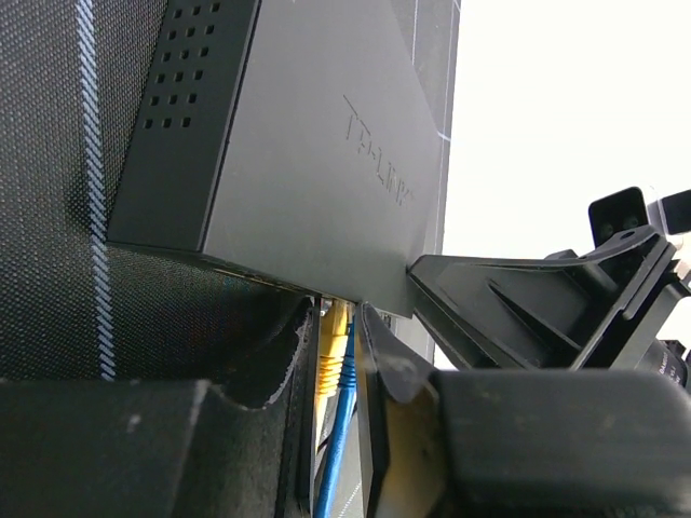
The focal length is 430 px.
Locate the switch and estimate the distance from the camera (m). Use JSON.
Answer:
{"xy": [313, 162], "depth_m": 0.103}

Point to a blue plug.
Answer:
(348,373)

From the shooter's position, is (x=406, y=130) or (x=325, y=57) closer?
(x=325, y=57)

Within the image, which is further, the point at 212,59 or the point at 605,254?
the point at 605,254

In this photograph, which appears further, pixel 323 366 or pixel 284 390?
pixel 323 366

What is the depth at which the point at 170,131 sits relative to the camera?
80mm

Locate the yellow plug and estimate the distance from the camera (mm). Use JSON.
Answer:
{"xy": [335, 348], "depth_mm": 145}

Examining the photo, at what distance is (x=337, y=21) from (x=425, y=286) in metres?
0.116

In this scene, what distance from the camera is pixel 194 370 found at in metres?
0.112

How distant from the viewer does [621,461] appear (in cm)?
3.1

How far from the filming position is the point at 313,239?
107 mm

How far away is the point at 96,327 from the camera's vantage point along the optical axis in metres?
0.084

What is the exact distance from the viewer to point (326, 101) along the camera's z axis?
105 millimetres

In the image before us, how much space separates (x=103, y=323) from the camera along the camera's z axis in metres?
0.085

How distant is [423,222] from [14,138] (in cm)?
18.0

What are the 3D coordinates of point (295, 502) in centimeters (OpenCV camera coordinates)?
(-0.9, 4.4, 7.7)

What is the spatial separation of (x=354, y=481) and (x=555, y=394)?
0.231 m

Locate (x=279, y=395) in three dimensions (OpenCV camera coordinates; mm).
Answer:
(-11, 22, 69)

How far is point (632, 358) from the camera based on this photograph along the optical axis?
185 mm

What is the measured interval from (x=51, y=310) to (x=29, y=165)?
25mm
